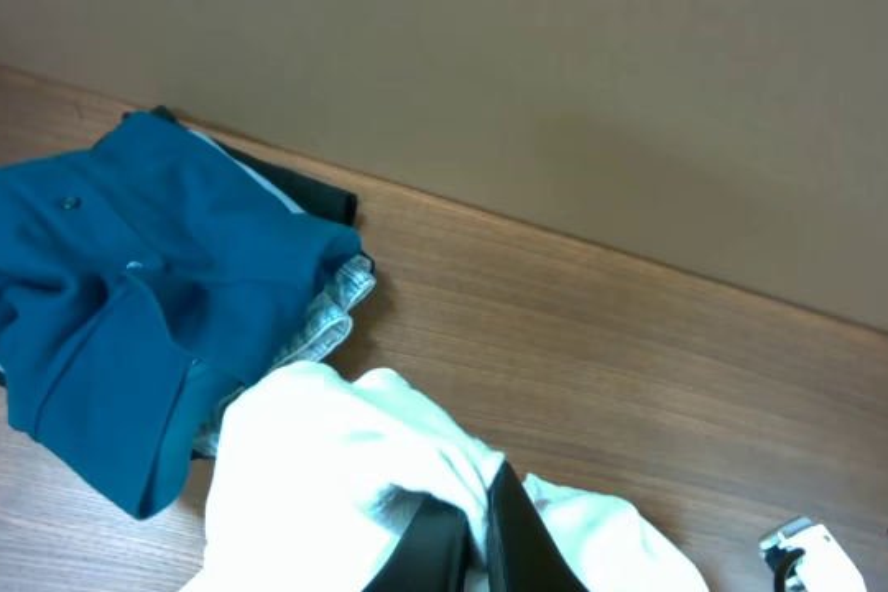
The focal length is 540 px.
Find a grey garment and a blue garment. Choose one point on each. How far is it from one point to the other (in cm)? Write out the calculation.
Grey garment: pixel (314, 342), depth ≈ 40.8 cm
Blue garment: pixel (140, 268), depth ≈ 35.4 cm
Difference in the image plane ≈ 11.4 cm
Depth difference = 40.8 - 35.4 = 5.4 cm
Total distance = √(difference in the image plane² + depth difference²) = √(11.4² + 5.4²) = 12.6 cm
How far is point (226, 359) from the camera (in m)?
0.336
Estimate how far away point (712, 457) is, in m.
0.519
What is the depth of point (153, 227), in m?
0.375
